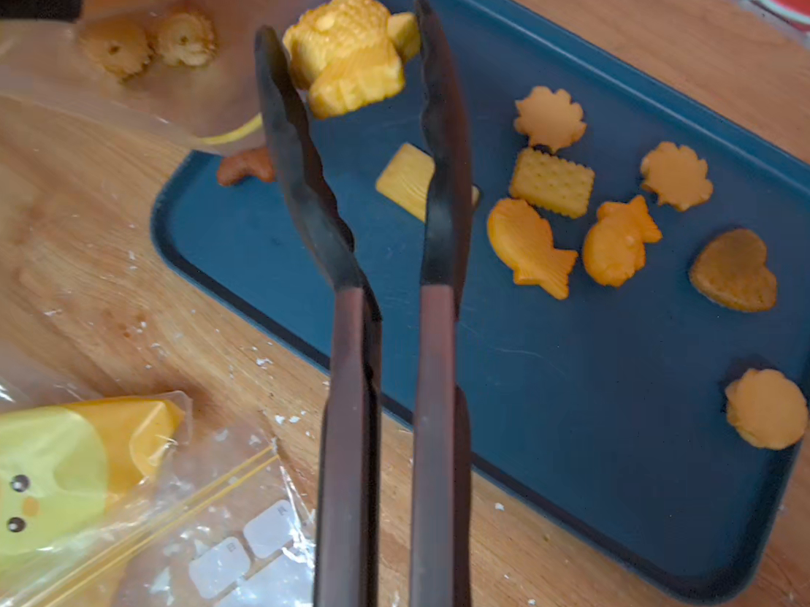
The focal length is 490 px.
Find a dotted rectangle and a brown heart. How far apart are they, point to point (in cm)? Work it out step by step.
Dotted rectangle: at (551, 180), depth: about 30.3 cm
Brown heart: at (734, 269), depth: about 29.2 cm
Gap in the image plane: about 11.8 cm
Depth gap = 30.3 - 29.2 = 1.1 cm
Straight-line distance = sqrt(gap in the image plane^2 + depth gap^2) = sqrt(11.8^2 + 1.1^2) = 11.9 cm
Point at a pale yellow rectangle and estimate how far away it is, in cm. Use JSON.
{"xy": [407, 180], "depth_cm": 29.9}
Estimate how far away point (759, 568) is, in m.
0.270
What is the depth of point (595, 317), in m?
0.294
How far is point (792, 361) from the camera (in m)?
0.294
